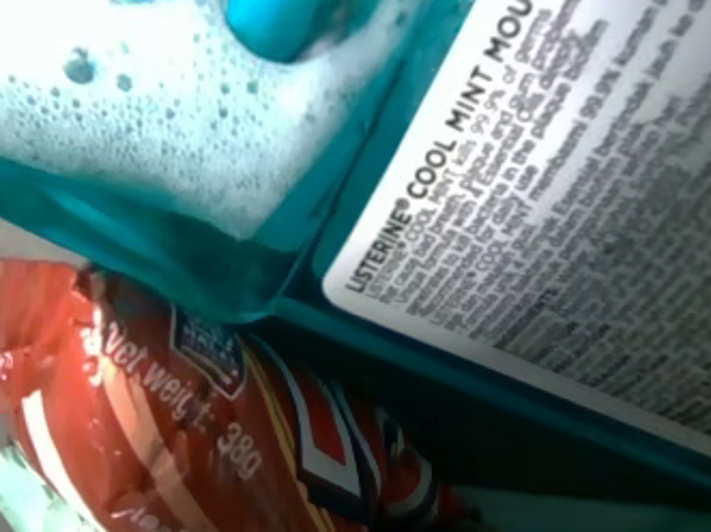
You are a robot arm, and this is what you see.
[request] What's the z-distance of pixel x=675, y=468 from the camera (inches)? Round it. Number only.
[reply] 3
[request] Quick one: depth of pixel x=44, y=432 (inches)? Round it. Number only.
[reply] 2
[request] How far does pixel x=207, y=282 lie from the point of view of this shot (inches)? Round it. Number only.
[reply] 2
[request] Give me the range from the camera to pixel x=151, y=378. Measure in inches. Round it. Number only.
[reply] 2
